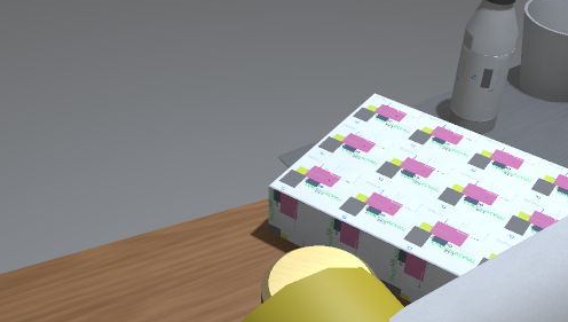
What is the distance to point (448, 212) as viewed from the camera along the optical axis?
0.56 metres

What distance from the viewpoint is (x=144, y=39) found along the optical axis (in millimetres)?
2500

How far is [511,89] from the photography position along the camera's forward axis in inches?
31.15

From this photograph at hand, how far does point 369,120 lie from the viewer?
654 mm

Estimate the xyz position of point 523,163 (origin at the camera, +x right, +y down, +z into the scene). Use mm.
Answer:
(199, 2, 611)

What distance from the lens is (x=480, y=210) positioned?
0.56 metres

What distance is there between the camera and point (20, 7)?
2.65 metres

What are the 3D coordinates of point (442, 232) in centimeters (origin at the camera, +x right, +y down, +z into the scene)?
(11.7, 5.2, 54.4)

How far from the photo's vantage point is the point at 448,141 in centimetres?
63.2

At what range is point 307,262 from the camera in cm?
41.7

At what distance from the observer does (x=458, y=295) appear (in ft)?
0.74
